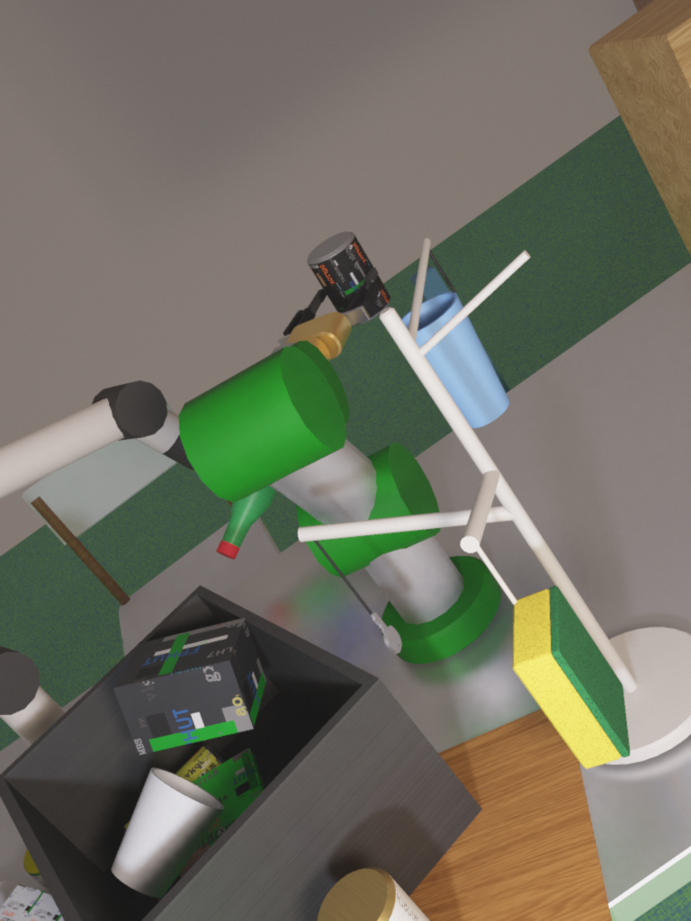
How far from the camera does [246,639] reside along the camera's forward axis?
1.020 meters

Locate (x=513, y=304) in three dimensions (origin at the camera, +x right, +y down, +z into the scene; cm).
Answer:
(67.2, -62.5, 405.1)

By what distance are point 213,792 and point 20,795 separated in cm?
21.6

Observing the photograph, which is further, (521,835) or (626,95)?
(626,95)

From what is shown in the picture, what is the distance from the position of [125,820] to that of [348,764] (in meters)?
0.437

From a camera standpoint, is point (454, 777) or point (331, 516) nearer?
point (454, 777)

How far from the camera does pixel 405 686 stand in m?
1.090

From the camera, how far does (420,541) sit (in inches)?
41.51

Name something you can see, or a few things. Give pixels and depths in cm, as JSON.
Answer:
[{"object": "cup", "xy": [164, 832], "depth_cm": 90.4}, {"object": "box", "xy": [192, 687], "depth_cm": 95.6}]

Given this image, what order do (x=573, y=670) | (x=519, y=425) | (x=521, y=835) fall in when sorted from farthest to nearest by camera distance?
(x=519, y=425)
(x=521, y=835)
(x=573, y=670)

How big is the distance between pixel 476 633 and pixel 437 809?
0.254m

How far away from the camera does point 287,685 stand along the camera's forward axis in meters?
1.134

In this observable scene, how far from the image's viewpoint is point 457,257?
16.317 ft

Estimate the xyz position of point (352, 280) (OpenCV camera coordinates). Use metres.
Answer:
(0.009, -0.240, 1.345)

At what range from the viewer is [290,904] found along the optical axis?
0.795 meters

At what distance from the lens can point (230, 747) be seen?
1179 mm

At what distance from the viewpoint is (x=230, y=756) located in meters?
1.164

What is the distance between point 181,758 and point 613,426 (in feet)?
2.165
